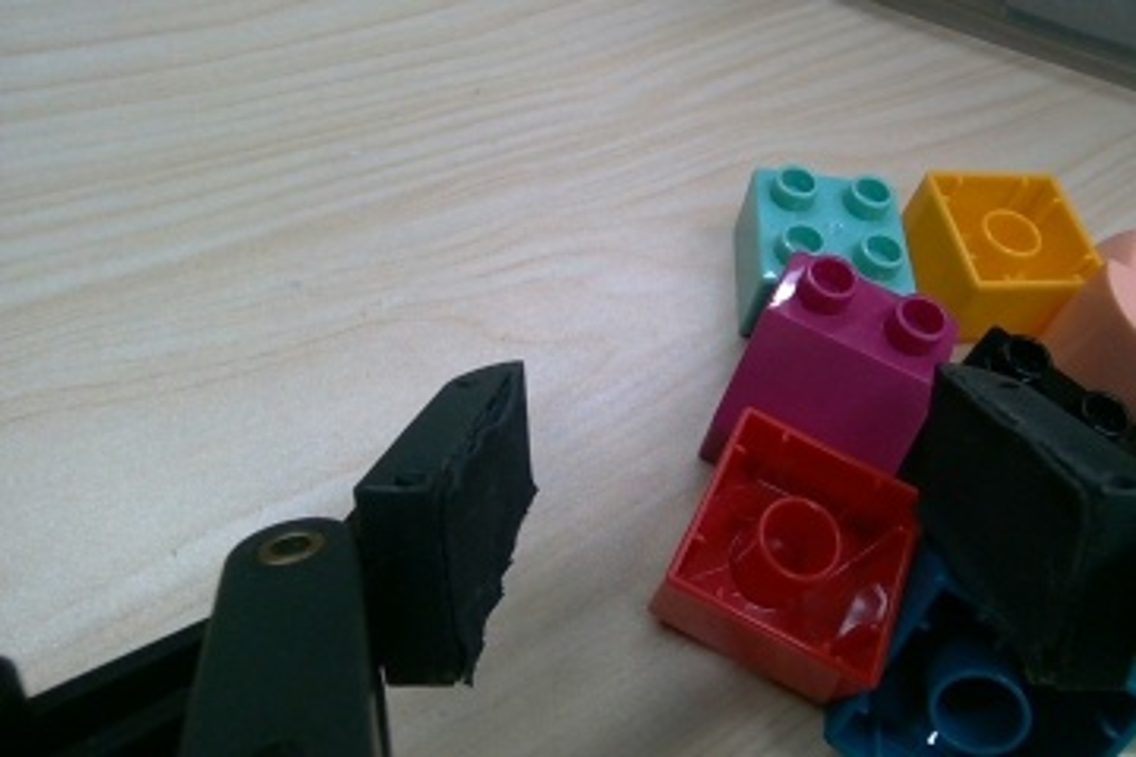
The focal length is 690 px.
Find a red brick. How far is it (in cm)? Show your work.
Location: (790, 553)
Edge pixels: (751, 666), (851, 462)
Span in pixels = √((851 − 751)² + (666 − 462)²) = 227 px
Physical span ≈ 3.5 cm
Depth = focal length × physical span / span in pixels = 690 × 3.5 / 227 = 10.6 cm
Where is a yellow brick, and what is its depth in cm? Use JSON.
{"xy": [1001, 238], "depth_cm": 14.8}
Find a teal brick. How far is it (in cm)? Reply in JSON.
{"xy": [812, 238], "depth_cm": 13.5}
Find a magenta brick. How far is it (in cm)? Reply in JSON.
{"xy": [828, 370], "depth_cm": 11.4}
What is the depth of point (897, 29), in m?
0.219
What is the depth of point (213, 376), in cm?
12.7
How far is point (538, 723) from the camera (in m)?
0.105
